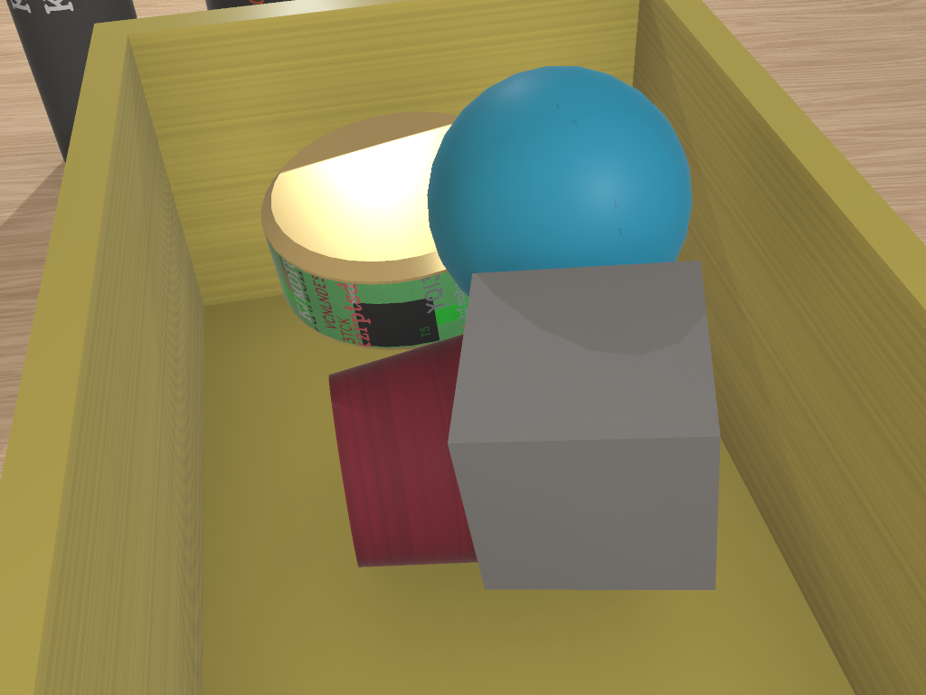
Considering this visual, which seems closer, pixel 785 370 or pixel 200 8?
pixel 785 370

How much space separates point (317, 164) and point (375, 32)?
60 millimetres

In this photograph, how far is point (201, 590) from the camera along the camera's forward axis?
300 millimetres

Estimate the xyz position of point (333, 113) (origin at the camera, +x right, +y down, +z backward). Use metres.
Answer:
(-0.047, -0.085, -0.358)

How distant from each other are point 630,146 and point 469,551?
116mm

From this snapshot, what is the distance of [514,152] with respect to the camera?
222 mm

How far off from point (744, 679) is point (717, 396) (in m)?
0.098

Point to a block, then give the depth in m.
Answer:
(589,429), 0.184 m

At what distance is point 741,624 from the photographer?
28.6 centimetres

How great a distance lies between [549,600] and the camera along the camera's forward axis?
0.967ft

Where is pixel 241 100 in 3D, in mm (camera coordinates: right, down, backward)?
(-78, -87, -348)

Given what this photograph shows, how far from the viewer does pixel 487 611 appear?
293mm

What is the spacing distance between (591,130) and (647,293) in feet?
0.133

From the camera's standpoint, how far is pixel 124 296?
10.16 inches

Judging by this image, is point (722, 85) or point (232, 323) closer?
point (722, 85)

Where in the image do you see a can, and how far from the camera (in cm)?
[364, 235], 28.4 cm

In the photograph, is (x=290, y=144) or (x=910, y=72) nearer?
(x=290, y=144)

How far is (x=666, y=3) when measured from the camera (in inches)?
12.85

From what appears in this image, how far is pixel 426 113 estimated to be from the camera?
0.327 metres
